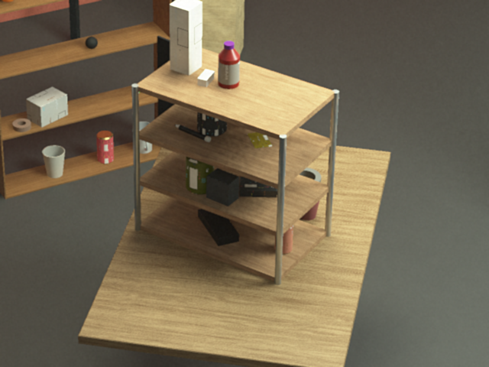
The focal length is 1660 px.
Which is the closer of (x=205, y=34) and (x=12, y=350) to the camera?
(x=12, y=350)

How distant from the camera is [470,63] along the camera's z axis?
293.56 inches

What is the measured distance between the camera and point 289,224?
4.866 metres

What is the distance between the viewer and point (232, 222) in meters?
5.153

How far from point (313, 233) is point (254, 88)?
53.1 centimetres

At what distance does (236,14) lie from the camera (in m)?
7.249

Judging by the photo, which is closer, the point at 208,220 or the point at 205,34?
the point at 208,220

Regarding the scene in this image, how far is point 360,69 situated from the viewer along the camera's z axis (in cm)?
739.1

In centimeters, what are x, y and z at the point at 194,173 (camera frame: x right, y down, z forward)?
(-14.9, -3.1, 493.5)

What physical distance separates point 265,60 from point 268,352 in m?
2.972

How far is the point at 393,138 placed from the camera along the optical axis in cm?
690.9

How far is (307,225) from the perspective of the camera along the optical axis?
5143 mm

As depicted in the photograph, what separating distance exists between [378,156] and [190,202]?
0.836 m

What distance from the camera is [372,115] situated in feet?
23.167

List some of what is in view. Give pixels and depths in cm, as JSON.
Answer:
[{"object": "bottle", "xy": [228, 66], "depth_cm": 481.1}, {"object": "box", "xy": [255, 189], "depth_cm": 496.7}]

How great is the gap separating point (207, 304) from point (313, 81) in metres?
2.623

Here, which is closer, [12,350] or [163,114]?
[163,114]

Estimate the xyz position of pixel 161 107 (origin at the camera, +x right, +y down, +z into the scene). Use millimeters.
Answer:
(-274, -251, 5485)
